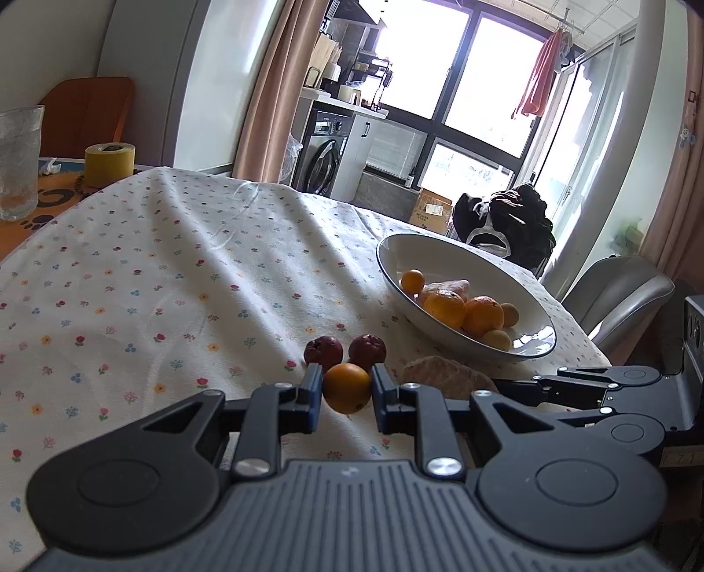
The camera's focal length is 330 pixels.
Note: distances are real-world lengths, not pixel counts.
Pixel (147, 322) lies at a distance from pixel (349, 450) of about 15.2 cm.
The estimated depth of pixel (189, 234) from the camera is 27.9 cm.
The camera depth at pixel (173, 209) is 31.5 cm.
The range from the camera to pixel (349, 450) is 16.3 cm.
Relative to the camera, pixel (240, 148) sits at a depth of 106.8 cm.
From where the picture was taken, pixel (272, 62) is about 93.8 cm away.
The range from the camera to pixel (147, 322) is 18.8 cm.
